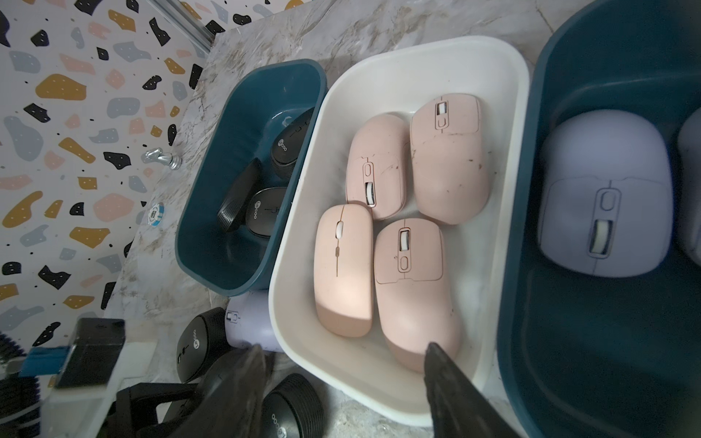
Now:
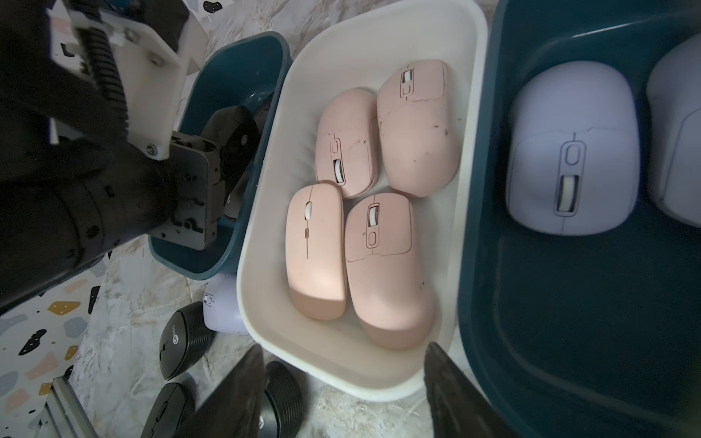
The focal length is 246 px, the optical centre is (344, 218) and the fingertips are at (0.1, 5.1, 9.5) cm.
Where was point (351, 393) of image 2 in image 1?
[374, 411]
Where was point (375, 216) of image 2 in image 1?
[406, 240]
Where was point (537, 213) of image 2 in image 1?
[569, 253]
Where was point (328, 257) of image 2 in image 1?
[357, 276]
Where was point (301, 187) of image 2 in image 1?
[331, 205]
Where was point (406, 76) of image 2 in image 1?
[441, 109]
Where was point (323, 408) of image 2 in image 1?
[344, 425]
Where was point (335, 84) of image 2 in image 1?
[368, 109]
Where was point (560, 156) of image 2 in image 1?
[595, 201]
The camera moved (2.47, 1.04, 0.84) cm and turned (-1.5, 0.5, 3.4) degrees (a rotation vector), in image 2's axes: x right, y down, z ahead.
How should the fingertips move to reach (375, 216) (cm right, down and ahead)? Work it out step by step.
Same point in image 1: (406, 240)
Lens distortion: small
Without the rotation = (406, 240) rotated by (1.5, -0.5, -3.4) degrees = (405, 230)
Shift in x = 405 - 375 = 30 px
Pixels from centre = 405 - 344 = 61 px
Depth = (focal length * move right - pixels from centre * move ahead) / shift = (246 * 2.47 - 61 * 0.84) / 30 = (607.62 - 51.24) / 30 = 556.38 / 30 = 18.5 cm
Right of the camera = (x - centre x) * depth / focal length = (375 - 344) * 18.5 / 246 = 2.3 cm
Down from the camera = (y - centre y) * depth / focal length = (216 - 218) * 18.5 / 246 = -0.2 cm
From the fingertips = (right, down, depth) - fingertips = (2.3, -0.2, 18.5) - (0.1, 5.1, 9.5) = (2.2, -5.3, 9.0) cm
Between the fingers? no
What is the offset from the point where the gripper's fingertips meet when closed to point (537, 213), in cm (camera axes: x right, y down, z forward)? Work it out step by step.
Same point in image 1: (569, 253)
Lens distortion: small
Without the rotation = (569, 253) rotated by (1.5, -0.5, -3.4) degrees = (566, 233)
Shift in x = 566 - 537 = 29 px
Pixels from centre = 566 - 344 = 222 px
Depth = (focal length * move right - pixels from centre * move ahead) / shift = (246 * 2.47 - 222 * 0.84) / 29 = (607.62 - 186.48) / 29 = 421.14 / 29 = 14.5 cm
Right of the camera = (x - centre x) * depth / focal length = (537 - 344) * 14.5 / 246 = 11.4 cm
Down from the camera = (y - centre y) * depth / focal length = (213 - 218) * 14.5 / 246 = -0.3 cm
From the fingertips = (right, down, depth) - fingertips = (11.4, -0.3, 14.5) - (0.1, 5.1, 9.5) = (11.3, -5.4, 5.0) cm
Between the fingers? no
